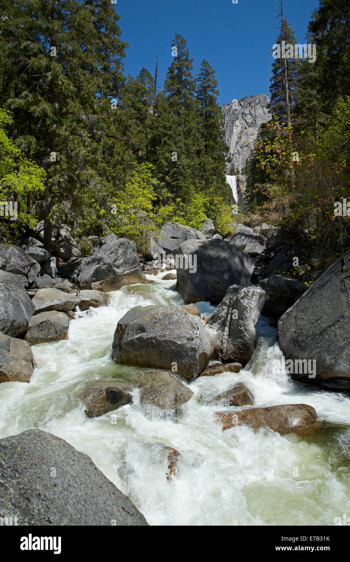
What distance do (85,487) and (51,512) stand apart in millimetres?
475

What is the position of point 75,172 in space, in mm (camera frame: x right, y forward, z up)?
(-5430, 16047, 5892)

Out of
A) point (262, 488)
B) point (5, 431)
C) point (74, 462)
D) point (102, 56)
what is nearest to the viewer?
point (74, 462)

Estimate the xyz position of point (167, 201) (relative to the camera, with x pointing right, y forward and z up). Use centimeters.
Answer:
(-73, 2880, 773)

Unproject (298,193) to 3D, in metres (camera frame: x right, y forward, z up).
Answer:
(4.14, 9.83, 2.93)

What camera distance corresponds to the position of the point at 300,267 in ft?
41.0

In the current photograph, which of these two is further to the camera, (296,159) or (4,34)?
(4,34)

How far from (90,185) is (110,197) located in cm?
394

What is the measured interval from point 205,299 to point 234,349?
4.55 meters

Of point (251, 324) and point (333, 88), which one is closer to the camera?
point (251, 324)

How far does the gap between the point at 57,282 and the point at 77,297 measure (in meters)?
2.91

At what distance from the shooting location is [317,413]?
260 inches

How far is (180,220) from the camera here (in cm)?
2700

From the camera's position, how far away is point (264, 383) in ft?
26.2

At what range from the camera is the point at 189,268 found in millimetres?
13594

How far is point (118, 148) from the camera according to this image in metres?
23.8

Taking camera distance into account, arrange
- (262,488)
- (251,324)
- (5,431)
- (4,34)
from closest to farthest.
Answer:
(262,488)
(5,431)
(251,324)
(4,34)

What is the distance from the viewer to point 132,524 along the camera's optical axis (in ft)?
11.1

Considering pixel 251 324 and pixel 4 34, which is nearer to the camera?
pixel 251 324

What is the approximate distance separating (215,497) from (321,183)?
26.9 feet

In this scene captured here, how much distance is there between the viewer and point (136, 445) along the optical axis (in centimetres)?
529

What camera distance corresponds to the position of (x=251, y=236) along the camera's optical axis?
1916 cm

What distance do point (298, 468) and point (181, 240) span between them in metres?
19.9
